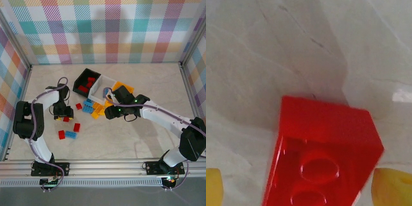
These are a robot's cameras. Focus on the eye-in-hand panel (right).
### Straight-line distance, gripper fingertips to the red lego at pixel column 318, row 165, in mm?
~21 millimeters

